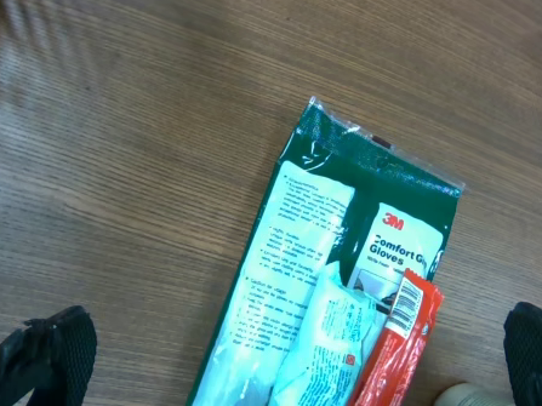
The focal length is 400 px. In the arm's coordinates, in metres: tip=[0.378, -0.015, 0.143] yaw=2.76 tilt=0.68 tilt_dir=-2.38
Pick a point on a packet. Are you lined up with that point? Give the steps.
Packet: at (389, 370)
Spot straight below the gripper: (217, 281)
Error right in the image ≈ 0.090 m
Error up in the image ≈ -0.047 m
Image right, in the arm's axes = (cos(yaw), sin(yaw)) = (cos(2.76), sin(2.76)) = (-0.928, 0.372)
Image up, in the arm's axes = (-sin(yaw), cos(yaw)) = (-0.372, -0.928)
Move = error right * image right + error up * image up = 0.090 * (-0.928, 0.372) + (-0.047) * (-0.372, -0.928) = (-0.066, 0.077) m
Target = tip + move = (0.378, -0.015) + (-0.066, 0.077) = (0.312, 0.062) m
Length of the move = sqrt((-0.066)^2 + 0.077^2) = 0.101 m
Lined up (within 0.02 m)? 0.101 >= 0.02, so no
